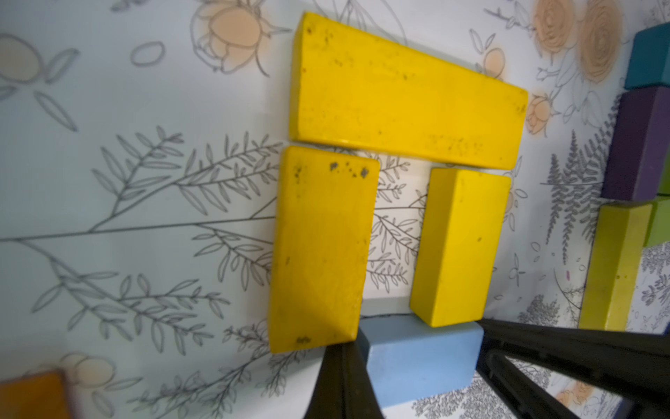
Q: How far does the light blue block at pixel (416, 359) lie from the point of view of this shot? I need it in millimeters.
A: 91 millimeters
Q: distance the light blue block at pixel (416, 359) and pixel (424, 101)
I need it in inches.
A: 3.5 inches
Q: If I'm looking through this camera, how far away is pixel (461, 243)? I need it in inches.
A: 3.7 inches
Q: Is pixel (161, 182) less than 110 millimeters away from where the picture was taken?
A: yes
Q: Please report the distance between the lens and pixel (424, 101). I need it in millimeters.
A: 76 millimeters
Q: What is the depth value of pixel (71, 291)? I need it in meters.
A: 0.063 meters
